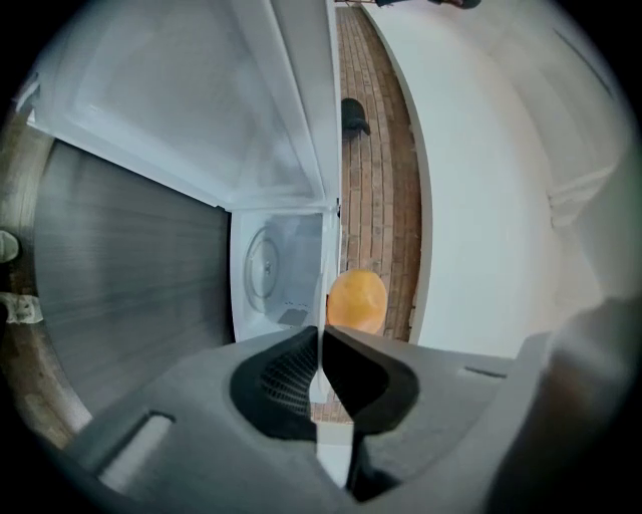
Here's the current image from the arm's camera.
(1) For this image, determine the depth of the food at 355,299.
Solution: 130 mm
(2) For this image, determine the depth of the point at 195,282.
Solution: 234 mm
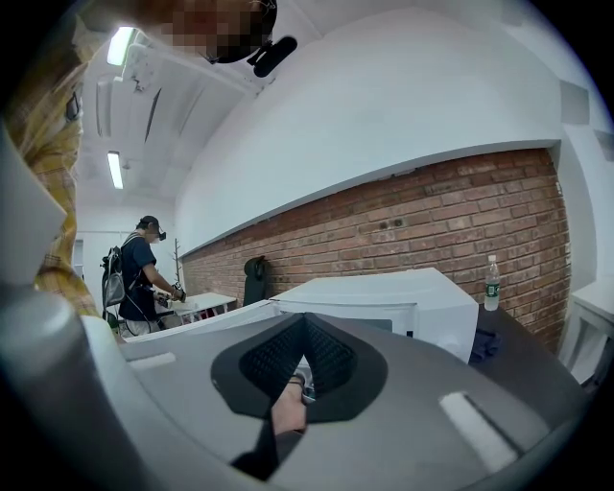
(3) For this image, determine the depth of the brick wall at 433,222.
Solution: 525 mm
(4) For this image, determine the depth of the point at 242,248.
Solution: 1345 mm
